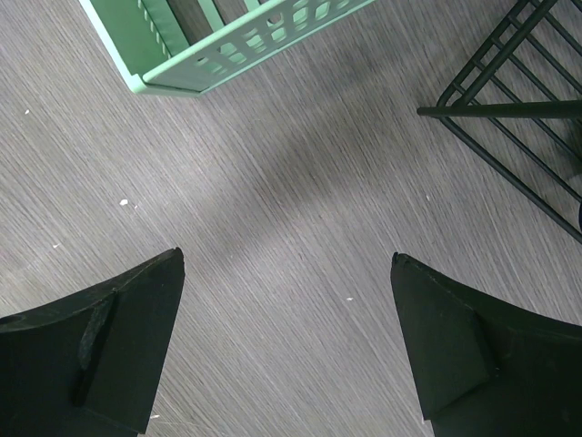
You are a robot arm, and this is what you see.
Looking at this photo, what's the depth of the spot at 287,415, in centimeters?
29.6 cm
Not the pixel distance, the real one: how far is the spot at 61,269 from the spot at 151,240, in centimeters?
7.3 cm
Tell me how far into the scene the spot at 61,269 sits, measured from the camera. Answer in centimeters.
25.8 cm
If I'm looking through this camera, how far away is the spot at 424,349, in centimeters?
11.2 cm
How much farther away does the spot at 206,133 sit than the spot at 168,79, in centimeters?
7.8 cm
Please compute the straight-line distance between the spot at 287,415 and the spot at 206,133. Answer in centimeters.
23.5 cm
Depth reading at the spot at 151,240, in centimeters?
25.0 cm
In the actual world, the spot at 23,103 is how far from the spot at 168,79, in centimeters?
13.9 cm
